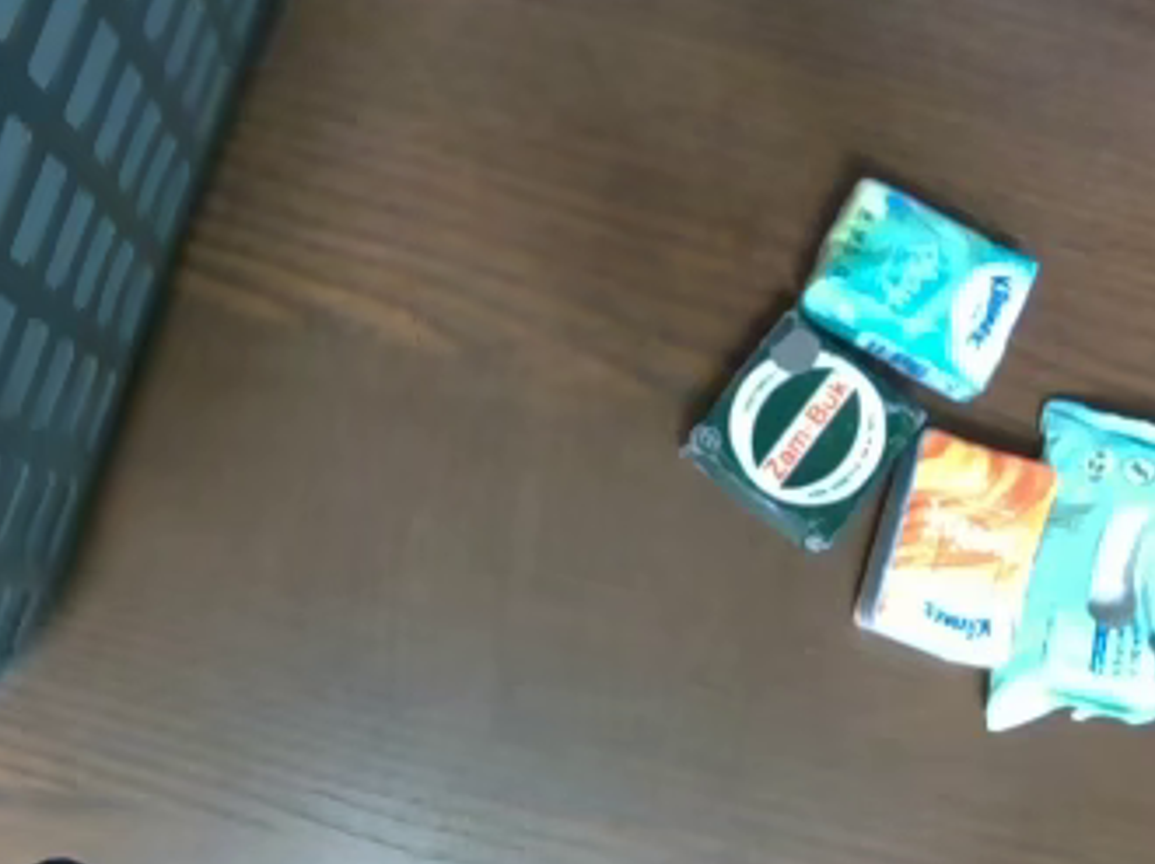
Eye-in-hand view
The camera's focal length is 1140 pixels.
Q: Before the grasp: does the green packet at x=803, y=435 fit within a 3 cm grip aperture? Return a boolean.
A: false
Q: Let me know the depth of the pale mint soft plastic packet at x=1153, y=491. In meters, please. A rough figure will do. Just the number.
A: 0.40
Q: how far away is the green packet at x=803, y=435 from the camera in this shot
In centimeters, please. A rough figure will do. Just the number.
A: 40
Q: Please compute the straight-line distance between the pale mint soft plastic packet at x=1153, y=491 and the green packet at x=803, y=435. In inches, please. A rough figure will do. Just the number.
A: 5
